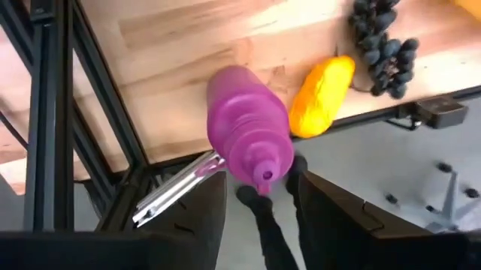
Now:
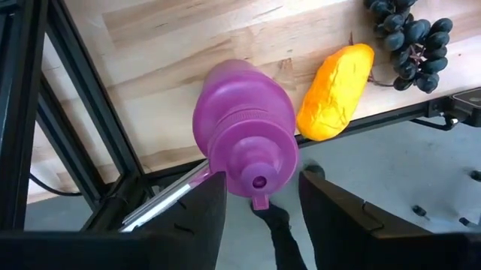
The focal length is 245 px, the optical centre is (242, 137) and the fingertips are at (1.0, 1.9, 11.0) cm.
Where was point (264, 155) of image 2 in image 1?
[269, 155]
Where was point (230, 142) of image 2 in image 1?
[242, 145]
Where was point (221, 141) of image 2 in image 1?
[236, 146]
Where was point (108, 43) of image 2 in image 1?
[122, 46]
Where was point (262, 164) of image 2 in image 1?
[269, 161]
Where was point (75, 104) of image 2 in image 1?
[89, 100]
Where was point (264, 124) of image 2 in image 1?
[271, 131]
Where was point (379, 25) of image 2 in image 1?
[359, 42]
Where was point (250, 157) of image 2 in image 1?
[259, 156]
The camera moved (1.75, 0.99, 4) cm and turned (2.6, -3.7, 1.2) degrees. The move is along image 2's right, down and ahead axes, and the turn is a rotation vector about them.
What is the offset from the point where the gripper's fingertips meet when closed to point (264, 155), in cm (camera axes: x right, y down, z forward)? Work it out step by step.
Same point in image 1: (269, 155)
Lens distortion: small
With the camera's turn undone = (269, 155) rotated by (-2.6, 3.7, -1.2) degrees = (286, 166)
Shift in x = 286 - 264 = 22 px
Pixels from centre = 286 - 242 = 44 px
Depth = (focal length * move right - pixels from centre * move ahead) / shift = (245 * 1.75 - 44 * 4) / 22 = (428.75 - 176) / 22 = 252.75 / 22 = 11.5 cm
Right of the camera = (x - centre x) * depth / focal length = (264 - 242) * 11.5 / 245 = 1.0 cm
Down from the camera = (y - centre y) * depth / focal length = (155 - 137) * 11.5 / 245 = 0.8 cm
Offset = (right, down, depth) - fingertips = (1.0, 0.8, 11.5) - (1.0, 1.9, 11.0) = (0.0, -1.1, 0.5) cm
Between the fingers? maybe
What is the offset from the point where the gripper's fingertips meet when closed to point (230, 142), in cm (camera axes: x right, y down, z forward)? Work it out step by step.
Same point in image 1: (242, 145)
Lens distortion: small
With the camera's turn undone = (242, 145) rotated by (-2.6, 3.7, -1.2) degrees = (258, 156)
Shift in x = 258 - 230 = 28 px
Pixels from centre = 258 - 242 = 16 px
Depth = (focal length * move right - pixels from centre * move ahead) / shift = (245 * 1.75 - 16 * 4) / 28 = (428.75 - 64) / 28 = 364.75 / 28 = 13.0 cm
Right of the camera = (x - centre x) * depth / focal length = (230 - 242) * 13.0 / 245 = -0.6 cm
Down from the camera = (y - centre y) * depth / focal length = (142 - 137) * 13.0 / 245 = 0.3 cm
Offset = (right, down, depth) - fingertips = (-0.6, 0.3, 13.0) - (1.0, 1.9, 11.0) = (-1.6, -1.6, 2.0) cm
Between the fingers? no
